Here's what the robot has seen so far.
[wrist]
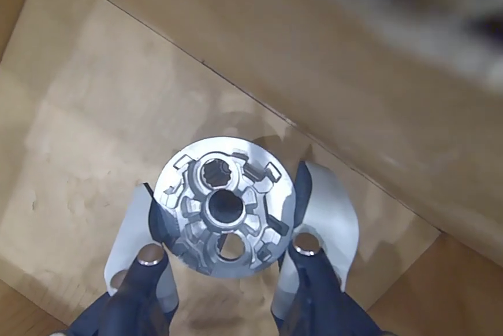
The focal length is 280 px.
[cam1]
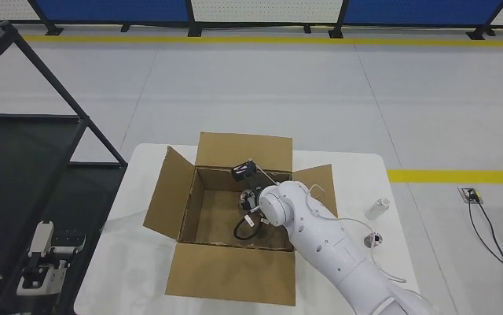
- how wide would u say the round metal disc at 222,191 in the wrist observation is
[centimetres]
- 5.2 centimetres.
